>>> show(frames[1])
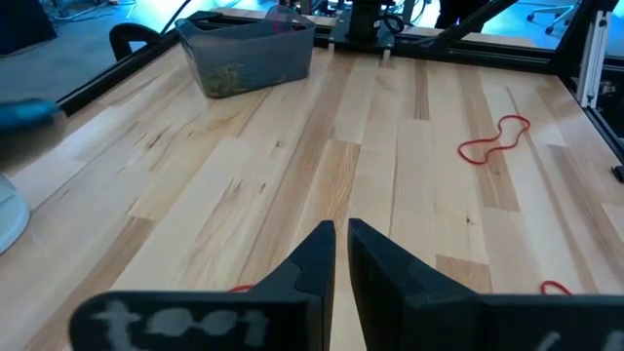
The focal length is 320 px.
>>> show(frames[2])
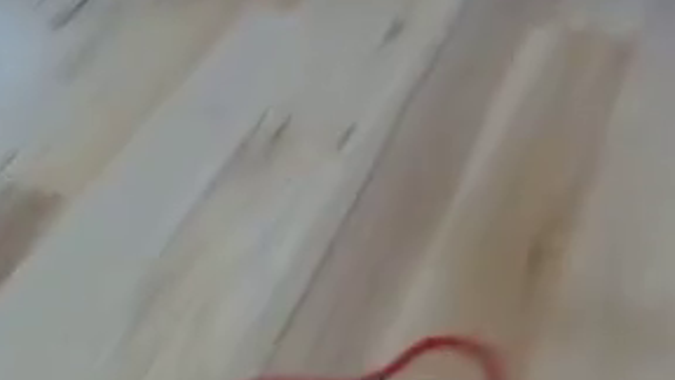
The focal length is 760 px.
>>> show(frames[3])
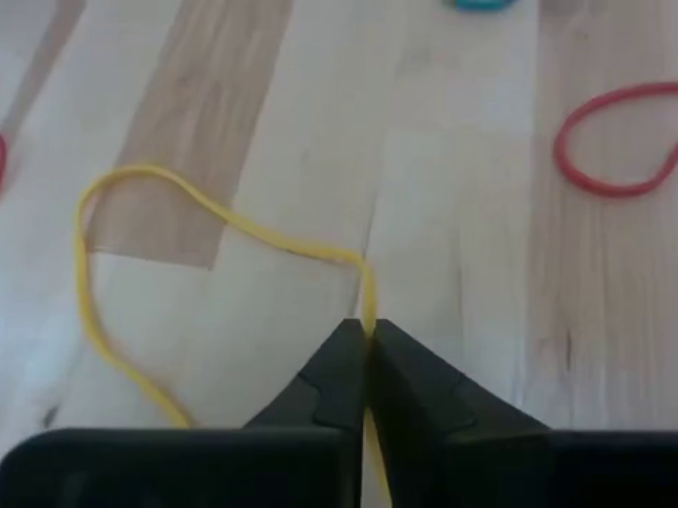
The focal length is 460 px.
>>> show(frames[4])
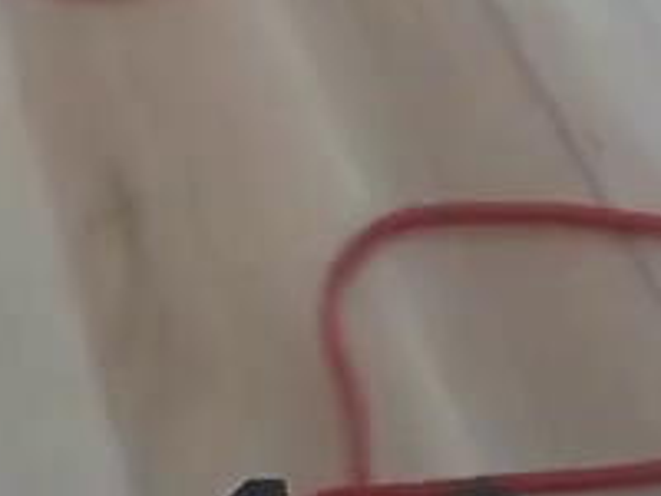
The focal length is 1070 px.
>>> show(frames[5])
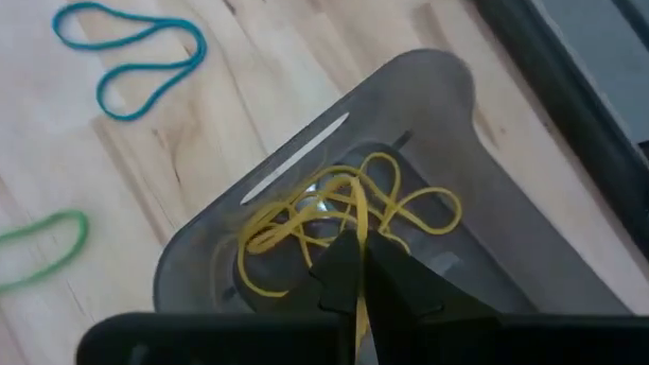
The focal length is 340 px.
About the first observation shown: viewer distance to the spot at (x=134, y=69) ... 54.0 centimeters
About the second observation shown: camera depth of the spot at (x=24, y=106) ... 33.0 centimeters
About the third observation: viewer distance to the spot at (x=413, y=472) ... 7.1 centimeters
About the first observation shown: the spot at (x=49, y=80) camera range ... 221.7 centimeters
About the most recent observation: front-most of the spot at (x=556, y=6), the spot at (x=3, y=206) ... The spot at (x=3, y=206)
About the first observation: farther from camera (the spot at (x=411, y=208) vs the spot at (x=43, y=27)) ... The spot at (x=43, y=27)
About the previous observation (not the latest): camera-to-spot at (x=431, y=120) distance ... 16.9 centimeters
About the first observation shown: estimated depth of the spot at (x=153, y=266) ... 27.4 centimeters
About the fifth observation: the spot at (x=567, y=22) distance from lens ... 24.4 centimeters
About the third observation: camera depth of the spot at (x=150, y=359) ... 12.5 centimeters
